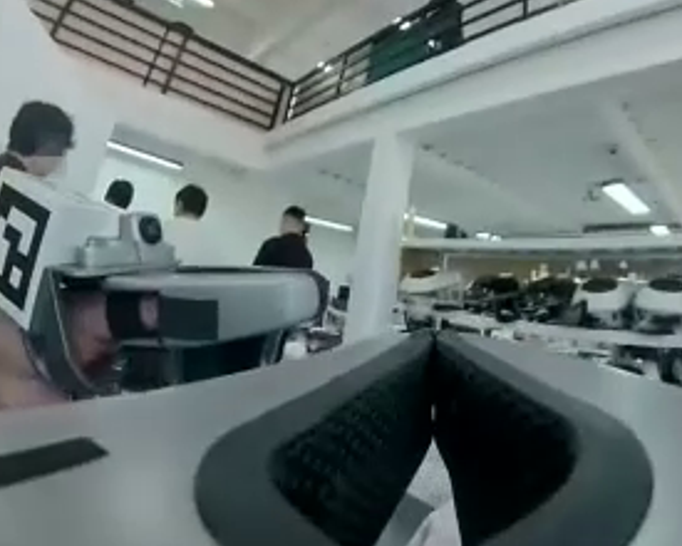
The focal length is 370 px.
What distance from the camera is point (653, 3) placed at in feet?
2.96

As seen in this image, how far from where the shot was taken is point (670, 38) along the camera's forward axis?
0.92 m

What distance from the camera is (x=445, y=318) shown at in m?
2.03

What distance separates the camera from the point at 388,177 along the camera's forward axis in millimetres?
2431

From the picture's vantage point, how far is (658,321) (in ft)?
3.89
